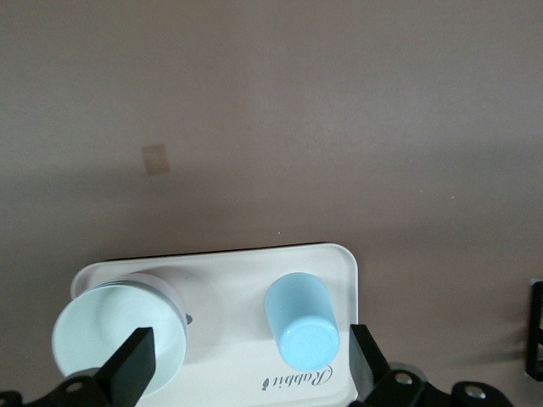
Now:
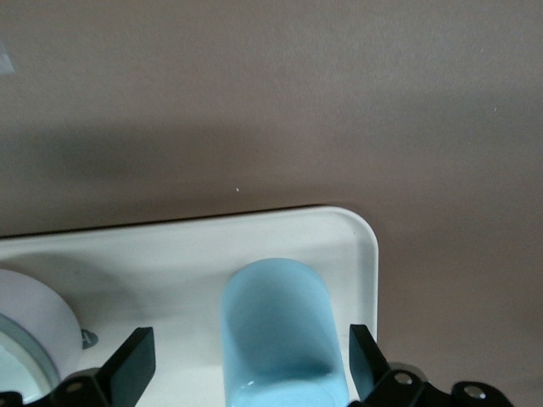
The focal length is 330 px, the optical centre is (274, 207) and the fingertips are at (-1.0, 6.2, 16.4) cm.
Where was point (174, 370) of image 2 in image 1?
[236, 342]
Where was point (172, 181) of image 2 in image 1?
[243, 228]
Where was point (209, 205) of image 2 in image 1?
[262, 241]
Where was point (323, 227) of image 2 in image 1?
[325, 255]
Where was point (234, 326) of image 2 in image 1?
[279, 305]
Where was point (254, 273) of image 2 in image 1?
[287, 280]
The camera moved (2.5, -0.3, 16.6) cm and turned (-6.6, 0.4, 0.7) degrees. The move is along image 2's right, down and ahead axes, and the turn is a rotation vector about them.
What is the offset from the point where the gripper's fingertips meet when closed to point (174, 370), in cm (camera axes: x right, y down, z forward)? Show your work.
Match in image 1: (236, 342)
Lens distortion: small
With the camera's turn undone = (236, 342) rotated by (6.6, -0.4, -0.7) degrees = (237, 300)
Shift in y = 300 − 370 = -70 px
Pixels from centre = 300 − 207 = 93 px
Depth = (focal length × move down − pixels from centre × move ahead) / shift = (330 × (-0.3) − 93 × 16.6) / (-70) = (-99 − 1543.8) / (-70) = -1642.8 / (-70) = 23.5 cm
Right of the camera ≈ -7.2 cm
Down from the camera ≈ 11.8 cm
From the fingertips = (right, down, depth) − fingertips = (-7.2, 11.8, 23.5) − (-1.0, 6.2, 16.4) = (-6.2, 5.6, 7.1) cm
Would closing now pinch that exact spot? no
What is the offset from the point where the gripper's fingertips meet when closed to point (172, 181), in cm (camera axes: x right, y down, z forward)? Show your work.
Match in image 1: (243, 228)
Lens distortion: small
With the camera's turn undone = (243, 228) rotated by (6.6, -0.4, -0.7) degrees = (241, 190)
Shift in x = 241 − 172 = 69 px
Pixels from centre = 241 − 274 = -33 px
Depth = (focal length × move right − pixels from centre × move ahead) / shift = (330 × 2.5 − (-33) × 16.6) / 69 = (825 − (-547.8)) / 69 = 1372.8 / 69 = 19.9 cm
Right of the camera = (x − centre x) × depth / focal length = (172 − 274) × 19.9 / 330 = -6.2 cm
Down from the camera = (y − centre y) × depth / focal length = (181 − 207) × 19.9 / 330 = -1.6 cm
From the fingertips = (right, down, depth) − fingertips = (-6.2, -1.6, 19.9) − (-1.0, 6.2, 16.4) = (-5.2, -7.8, 3.5) cm
Would closing now pinch that exact spot? no
